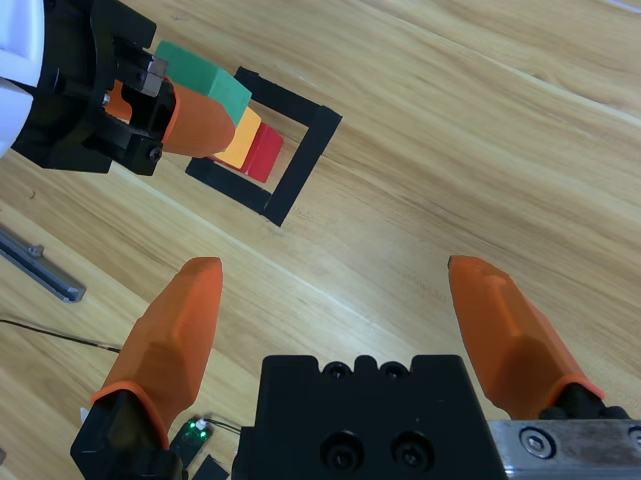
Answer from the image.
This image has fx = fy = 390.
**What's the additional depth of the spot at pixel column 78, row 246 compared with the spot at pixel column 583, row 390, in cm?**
That's about 28 cm.

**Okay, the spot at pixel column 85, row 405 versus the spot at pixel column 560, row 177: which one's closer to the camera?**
The spot at pixel column 560, row 177, it seems.

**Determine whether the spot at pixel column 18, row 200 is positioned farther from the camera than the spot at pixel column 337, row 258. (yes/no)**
Yes

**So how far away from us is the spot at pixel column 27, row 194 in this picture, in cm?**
Maybe 38 cm.

